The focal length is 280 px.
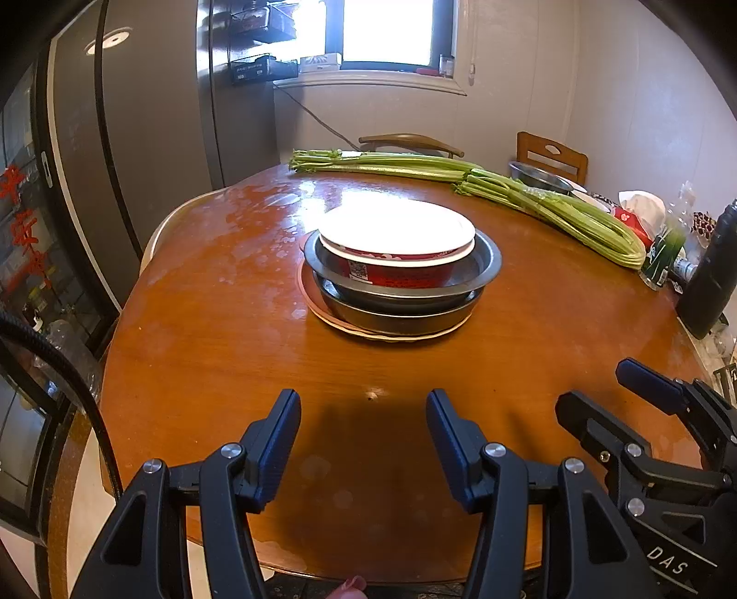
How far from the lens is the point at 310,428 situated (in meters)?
0.172

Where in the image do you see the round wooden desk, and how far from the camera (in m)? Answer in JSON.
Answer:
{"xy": [194, 350], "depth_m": 0.208}

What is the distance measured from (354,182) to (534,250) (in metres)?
0.345

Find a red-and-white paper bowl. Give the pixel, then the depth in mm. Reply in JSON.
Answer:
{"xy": [396, 244], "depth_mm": 158}

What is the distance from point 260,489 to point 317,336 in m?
0.165

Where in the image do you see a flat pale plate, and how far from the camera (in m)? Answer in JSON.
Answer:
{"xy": [370, 335], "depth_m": 0.191}

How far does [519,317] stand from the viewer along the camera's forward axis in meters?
0.252

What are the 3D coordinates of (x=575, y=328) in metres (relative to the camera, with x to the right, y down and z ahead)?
(0.227, 0.007, 0.245)

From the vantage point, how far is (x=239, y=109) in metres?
0.745

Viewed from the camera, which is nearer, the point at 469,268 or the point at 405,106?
the point at 469,268

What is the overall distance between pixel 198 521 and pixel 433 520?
0.143 m

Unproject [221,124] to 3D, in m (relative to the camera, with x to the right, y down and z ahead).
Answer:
(-0.474, -0.650, 0.674)

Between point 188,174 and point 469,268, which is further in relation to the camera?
point 188,174

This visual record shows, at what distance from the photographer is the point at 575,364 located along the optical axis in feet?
0.696

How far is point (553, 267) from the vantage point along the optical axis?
32.6 centimetres

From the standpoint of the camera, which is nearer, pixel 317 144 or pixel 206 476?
pixel 206 476

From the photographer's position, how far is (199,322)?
232 mm

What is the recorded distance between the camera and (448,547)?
119 millimetres

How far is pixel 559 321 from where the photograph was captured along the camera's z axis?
9.88 inches

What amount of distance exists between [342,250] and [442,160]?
489 mm
